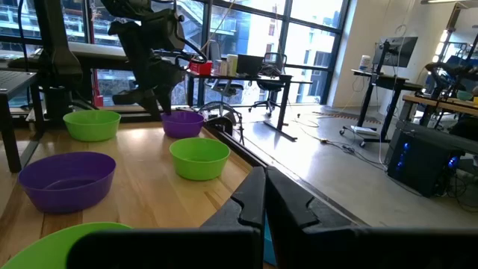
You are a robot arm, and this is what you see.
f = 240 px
Question: Which border of the frame, left or right, lies nearest the green mini bowl near <45, 254>?
Answer: left

Question: Poking the purple mini bowl near <65, 180> so it moves away from the image's vertical centre line: left or right side?
Answer: right

Question: Which vertical line of a 3x3 composition grid lies closer to the green mini bowl near <45, 254>: right or left?
Answer: left

